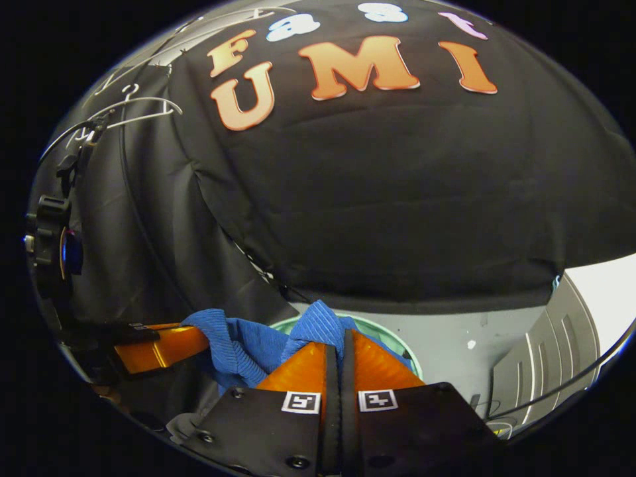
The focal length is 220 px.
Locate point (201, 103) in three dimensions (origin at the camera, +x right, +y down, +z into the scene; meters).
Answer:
(-0.528, -0.668, 0.639)

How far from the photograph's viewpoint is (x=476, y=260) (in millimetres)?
784

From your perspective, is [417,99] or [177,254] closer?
[417,99]

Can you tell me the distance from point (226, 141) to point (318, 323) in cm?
91.4

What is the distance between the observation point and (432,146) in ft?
1.92

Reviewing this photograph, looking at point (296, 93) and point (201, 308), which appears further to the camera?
point (201, 308)

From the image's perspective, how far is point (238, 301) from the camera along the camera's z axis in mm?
1014

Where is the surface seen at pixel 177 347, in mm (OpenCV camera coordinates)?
(-93, 78, 98)

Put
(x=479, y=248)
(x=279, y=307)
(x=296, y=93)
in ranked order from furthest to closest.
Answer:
1. (x=279, y=307)
2. (x=479, y=248)
3. (x=296, y=93)

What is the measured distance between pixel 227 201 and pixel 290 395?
995mm

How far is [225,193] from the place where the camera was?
903 millimetres

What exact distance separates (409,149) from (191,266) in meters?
1.05

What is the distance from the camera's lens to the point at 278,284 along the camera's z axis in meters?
1.17

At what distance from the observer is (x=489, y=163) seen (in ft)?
1.77

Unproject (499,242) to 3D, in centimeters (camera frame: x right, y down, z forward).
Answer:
(80.4, 1.6, 69.8)

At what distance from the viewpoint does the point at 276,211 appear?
90.4 centimetres

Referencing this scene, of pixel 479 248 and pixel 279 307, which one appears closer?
pixel 479 248

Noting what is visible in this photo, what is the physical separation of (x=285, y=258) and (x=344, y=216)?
0.41m

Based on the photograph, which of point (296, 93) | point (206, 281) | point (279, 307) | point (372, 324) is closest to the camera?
point (372, 324)

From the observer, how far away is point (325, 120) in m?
0.63

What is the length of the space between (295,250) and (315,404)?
953 millimetres

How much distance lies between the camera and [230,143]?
76.4cm

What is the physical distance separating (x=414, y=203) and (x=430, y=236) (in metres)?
0.18
